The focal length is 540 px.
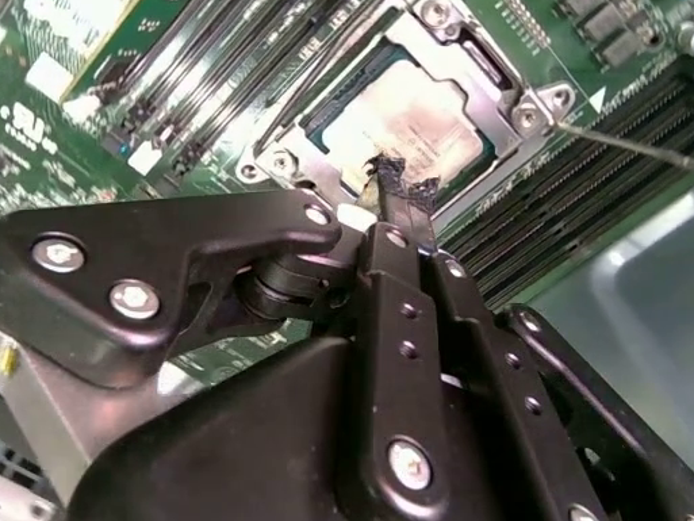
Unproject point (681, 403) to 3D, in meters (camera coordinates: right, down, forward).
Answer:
(0.096, 0.041, 0.155)

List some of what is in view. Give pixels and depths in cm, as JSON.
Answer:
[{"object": "thin metal locking lever", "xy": [656, 152], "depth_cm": 18.3}, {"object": "cpu cover", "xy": [349, 53], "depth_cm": 16.6}]

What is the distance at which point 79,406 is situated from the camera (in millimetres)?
66

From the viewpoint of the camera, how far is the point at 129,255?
7.7 cm

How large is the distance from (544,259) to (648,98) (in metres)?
0.067

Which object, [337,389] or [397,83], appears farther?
[397,83]

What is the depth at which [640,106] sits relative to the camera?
0.176 metres

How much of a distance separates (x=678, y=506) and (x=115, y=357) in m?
0.085

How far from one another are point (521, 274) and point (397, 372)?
0.149 m

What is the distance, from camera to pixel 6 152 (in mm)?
186

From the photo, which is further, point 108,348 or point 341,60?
point 341,60

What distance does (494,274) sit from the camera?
211 millimetres

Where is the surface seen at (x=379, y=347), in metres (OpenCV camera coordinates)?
(0.005, 0.013, 0.080)

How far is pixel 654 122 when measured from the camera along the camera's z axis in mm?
178

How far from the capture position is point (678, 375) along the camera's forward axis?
0.527 ft

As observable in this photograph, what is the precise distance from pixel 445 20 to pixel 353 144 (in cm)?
4.7

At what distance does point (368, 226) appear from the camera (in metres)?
0.136

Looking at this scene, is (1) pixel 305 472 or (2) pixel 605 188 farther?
(2) pixel 605 188
